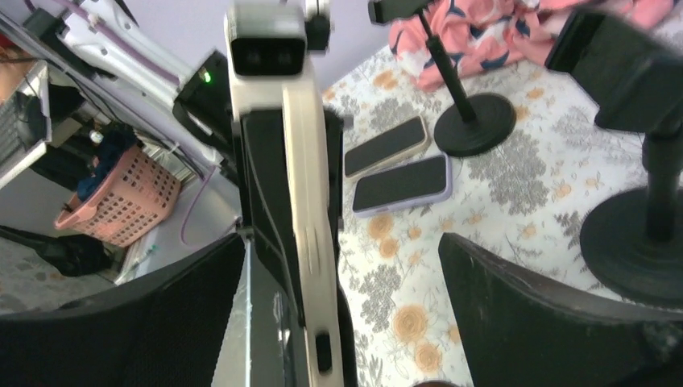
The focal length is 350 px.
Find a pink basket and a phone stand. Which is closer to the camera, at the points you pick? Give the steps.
Pink basket: pixel (134, 199), depth ≈ 87.6 cm
Phone stand: pixel (631, 230), depth ≈ 30.0 cm
Depths: 30.0 < 87.6
Closer to the camera: phone stand
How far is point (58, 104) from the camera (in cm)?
77.6
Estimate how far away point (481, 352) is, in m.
0.107
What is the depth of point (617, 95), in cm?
15.4
